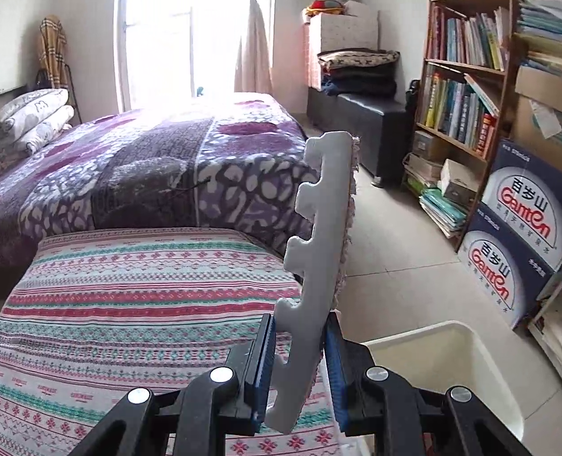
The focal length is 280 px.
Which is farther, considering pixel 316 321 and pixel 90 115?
pixel 90 115

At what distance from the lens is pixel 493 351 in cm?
52.1

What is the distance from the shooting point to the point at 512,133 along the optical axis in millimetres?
581

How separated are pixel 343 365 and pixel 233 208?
0.51 meters

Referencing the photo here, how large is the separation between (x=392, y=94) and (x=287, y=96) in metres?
1.05

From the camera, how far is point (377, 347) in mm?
308

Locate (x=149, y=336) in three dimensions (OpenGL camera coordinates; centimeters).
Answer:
(-17.7, -13.9, -31.4)

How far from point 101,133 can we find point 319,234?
1.39 meters

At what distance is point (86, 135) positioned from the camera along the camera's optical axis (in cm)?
112.1

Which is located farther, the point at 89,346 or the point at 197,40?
the point at 197,40

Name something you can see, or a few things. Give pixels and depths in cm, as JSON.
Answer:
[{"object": "notched white foam strip", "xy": [320, 255], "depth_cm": 11.4}, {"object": "white trash bin", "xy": [489, 363], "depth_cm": 26.1}]

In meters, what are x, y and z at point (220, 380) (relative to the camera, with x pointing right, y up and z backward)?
(-0.018, -0.042, -0.067)

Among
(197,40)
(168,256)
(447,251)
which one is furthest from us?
(197,40)

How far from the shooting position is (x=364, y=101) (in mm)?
1327

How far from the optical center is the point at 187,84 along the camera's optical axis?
7.344 ft

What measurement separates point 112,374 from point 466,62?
1244 mm

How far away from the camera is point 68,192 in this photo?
20.73 inches

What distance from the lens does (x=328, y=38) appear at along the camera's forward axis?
1.62 metres
